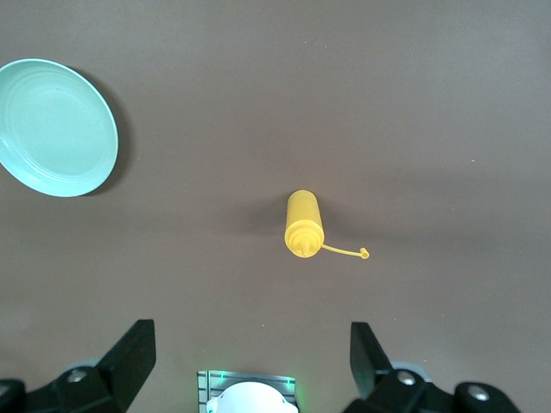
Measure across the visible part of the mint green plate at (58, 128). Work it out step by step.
Physical size ≈ 19.6 cm
Opposite edges: (58, 64), (58, 195)
Size in the image = 195 − 64 = 131 px
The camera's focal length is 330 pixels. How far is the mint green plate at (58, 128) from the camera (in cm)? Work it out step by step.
Depth = focal length × physical size / size in the image = 330 × 19.6 / 131 = 49.4 cm
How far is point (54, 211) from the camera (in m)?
0.558
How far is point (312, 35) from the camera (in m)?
0.452
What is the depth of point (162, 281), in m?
0.596
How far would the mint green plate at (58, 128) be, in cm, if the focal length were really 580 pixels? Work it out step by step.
Depth = focal length × physical size / size in the image = 580 × 19.6 / 131 = 86.8 cm
